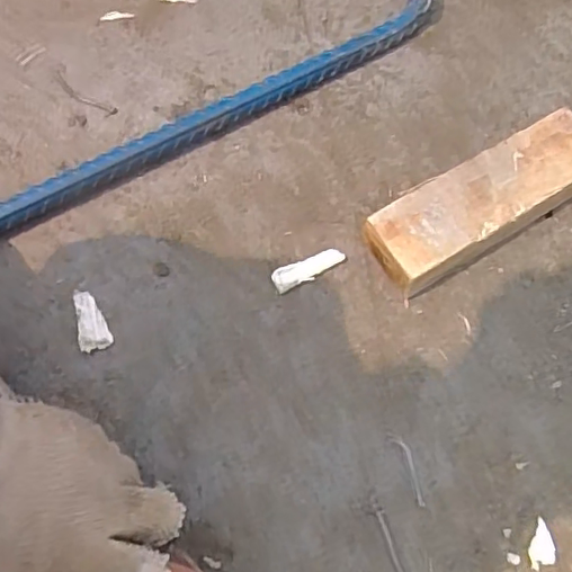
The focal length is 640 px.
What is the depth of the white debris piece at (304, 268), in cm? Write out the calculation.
Endpoints: (274, 286), (343, 253)
Actual size ≈ 6.2 cm
Size in pixels = √((343 - 274)² + (286 - 253)²) = 76 px
Depth = focal length × actual size / size in pixels = 640 × 6.2 / 76 = 52.2 cm
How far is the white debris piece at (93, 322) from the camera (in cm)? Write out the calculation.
Endpoints: (81, 291), (98, 351)
Actual size ≈ 4.8 cm
Size in pixels = √((98 - 81)² + (351 - 291)²) = 62 px
Depth = focal length × actual size / size in pixels = 640 × 4.8 / 62 = 49.5 cm
